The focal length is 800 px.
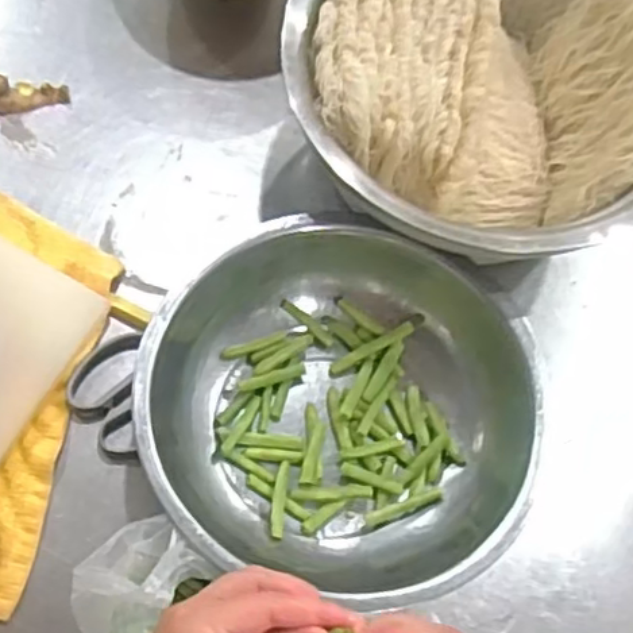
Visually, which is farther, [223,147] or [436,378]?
[223,147]

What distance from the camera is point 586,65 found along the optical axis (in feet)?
2.42

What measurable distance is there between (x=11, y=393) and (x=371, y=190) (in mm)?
315

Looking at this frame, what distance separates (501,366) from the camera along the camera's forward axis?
2.078 feet

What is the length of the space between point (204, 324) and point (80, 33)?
34.5 centimetres

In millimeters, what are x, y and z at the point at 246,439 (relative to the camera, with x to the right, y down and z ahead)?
(-57, 99, 639)

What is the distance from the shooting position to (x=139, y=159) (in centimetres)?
73.4

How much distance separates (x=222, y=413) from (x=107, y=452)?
0.10 meters

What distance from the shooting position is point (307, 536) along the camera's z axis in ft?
2.03

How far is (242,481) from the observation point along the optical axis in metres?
0.63

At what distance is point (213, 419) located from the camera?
64.0 centimetres

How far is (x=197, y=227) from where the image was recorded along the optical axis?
2.365 feet

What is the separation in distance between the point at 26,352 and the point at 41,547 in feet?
0.51

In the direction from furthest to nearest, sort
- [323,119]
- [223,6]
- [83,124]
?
[223,6] > [83,124] > [323,119]

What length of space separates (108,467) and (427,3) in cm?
43.5

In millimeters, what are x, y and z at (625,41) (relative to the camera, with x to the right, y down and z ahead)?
(233, -207, 717)

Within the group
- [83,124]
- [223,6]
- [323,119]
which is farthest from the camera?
[223,6]

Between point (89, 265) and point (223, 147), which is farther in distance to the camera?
point (223, 147)

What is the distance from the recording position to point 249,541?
1.968ft

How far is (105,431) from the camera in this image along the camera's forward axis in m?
0.62

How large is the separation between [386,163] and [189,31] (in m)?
0.26

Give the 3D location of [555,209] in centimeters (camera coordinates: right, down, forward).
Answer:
(19.4, -8.4, 73.7)

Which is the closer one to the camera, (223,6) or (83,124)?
(83,124)
